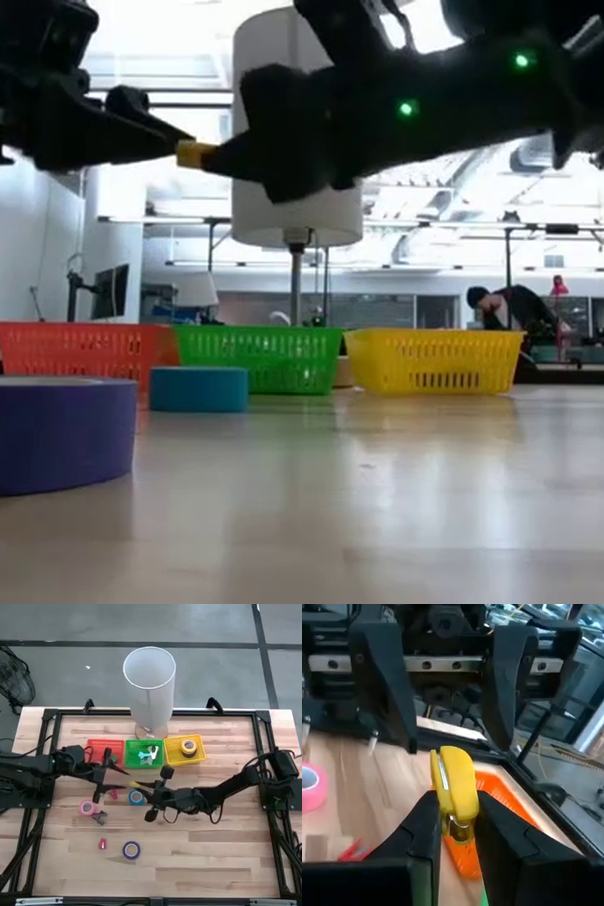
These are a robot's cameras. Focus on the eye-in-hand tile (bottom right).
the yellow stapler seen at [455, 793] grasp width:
1.4 centimeters
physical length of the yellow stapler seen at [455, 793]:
3.7 centimeters
